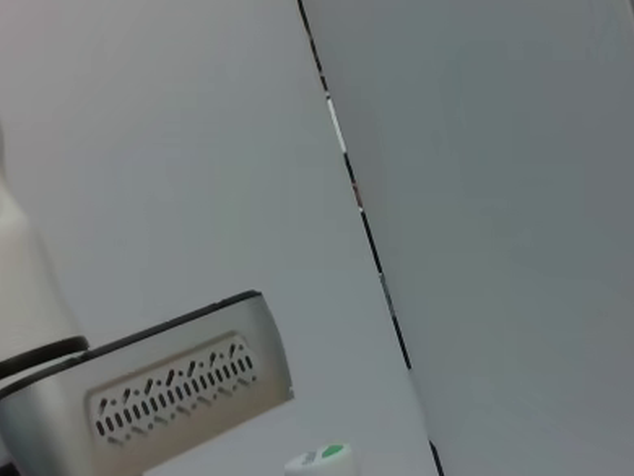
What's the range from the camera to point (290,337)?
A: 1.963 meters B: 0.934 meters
B
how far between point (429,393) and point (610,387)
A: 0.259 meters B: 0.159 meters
A
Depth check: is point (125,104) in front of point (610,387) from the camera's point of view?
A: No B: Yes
A
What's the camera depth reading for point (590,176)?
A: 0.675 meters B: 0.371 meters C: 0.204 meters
A
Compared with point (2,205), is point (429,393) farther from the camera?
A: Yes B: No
A
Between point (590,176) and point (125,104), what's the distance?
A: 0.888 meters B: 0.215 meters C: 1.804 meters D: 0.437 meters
D
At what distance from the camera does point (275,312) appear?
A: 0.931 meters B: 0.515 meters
A
